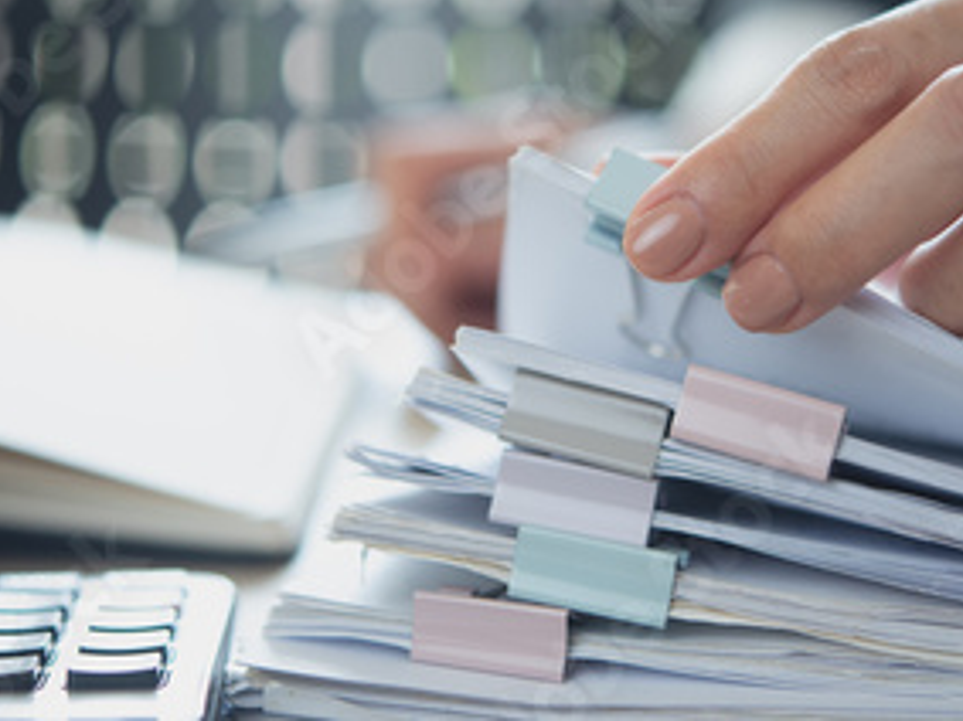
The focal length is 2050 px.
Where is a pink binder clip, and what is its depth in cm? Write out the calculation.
Location: (760, 423)
Edges: (678, 403), (838, 443)
Size in the image = √((838 − 678)² + (443 − 403)²) = 165 px
True size ≈ 2.4 cm
Depth = focal length × true size ÷ size in the image = 2050 × 2.4 ÷ 165 = 29.8 cm
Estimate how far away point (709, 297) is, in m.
0.332
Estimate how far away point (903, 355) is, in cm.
30.6
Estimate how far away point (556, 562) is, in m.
0.303
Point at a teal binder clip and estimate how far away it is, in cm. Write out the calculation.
Location: (593, 576)
Edges: (512, 559), (668, 590)
Size in the image = √((668 − 512)² + (590 − 559)²) = 159 px
True size ≈ 2.4 cm
Depth = focal length × true size ÷ size in the image = 2050 × 2.4 ÷ 159 = 30.9 cm
